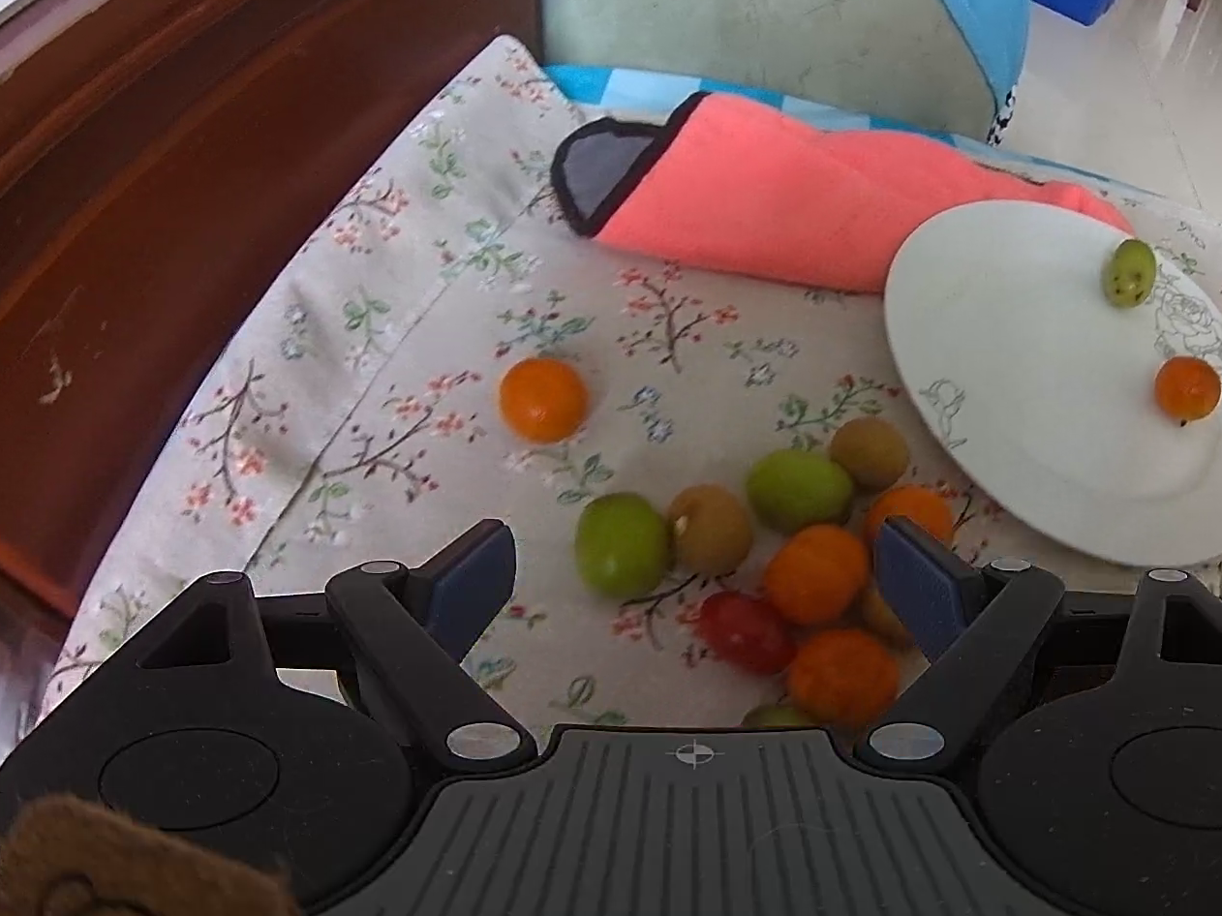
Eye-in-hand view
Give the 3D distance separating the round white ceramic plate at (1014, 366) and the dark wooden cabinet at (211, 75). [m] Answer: around 0.338 m
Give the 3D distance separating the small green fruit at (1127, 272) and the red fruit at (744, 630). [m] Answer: around 0.254 m
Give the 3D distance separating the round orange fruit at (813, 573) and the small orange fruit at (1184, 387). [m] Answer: around 0.190 m
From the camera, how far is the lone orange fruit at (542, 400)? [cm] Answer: around 24.9 cm
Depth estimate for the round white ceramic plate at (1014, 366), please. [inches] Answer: around 11.4 in
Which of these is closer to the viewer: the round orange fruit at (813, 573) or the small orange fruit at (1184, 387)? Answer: the round orange fruit
